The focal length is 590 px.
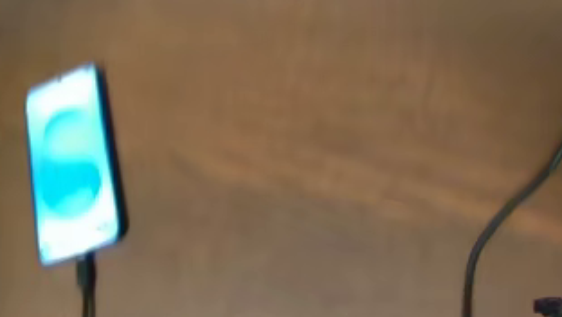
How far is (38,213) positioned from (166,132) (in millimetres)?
123

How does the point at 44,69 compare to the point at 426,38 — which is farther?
the point at 44,69

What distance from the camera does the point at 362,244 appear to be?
39.8cm

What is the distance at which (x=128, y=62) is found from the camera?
0.50 meters

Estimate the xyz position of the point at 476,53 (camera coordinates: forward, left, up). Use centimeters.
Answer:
(42.6, -13.6, 7.4)

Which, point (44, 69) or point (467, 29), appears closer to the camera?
point (467, 29)

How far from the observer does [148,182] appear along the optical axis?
0.45 meters

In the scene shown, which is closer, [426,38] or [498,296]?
[498,296]

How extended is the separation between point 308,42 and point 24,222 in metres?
0.27

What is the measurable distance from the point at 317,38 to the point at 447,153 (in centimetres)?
13.4

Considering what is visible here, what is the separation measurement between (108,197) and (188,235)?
0.07 metres

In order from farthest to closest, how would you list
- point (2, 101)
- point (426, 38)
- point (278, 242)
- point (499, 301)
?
point (2, 101), point (426, 38), point (278, 242), point (499, 301)

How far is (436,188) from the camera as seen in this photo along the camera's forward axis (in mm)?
400

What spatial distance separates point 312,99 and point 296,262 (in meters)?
0.12

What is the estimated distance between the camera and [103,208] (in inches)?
17.38

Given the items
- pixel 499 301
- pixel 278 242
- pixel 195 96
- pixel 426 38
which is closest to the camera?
pixel 499 301

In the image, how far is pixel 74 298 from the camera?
43.3 cm

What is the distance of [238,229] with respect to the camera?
42.2 cm

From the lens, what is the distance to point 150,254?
431mm

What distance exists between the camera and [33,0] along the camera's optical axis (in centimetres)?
54.9

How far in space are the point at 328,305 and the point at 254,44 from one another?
213 millimetres

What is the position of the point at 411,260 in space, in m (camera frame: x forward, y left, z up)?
(0.387, -0.084, -0.066)

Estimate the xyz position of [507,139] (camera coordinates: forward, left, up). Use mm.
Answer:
(401, -148, 12)
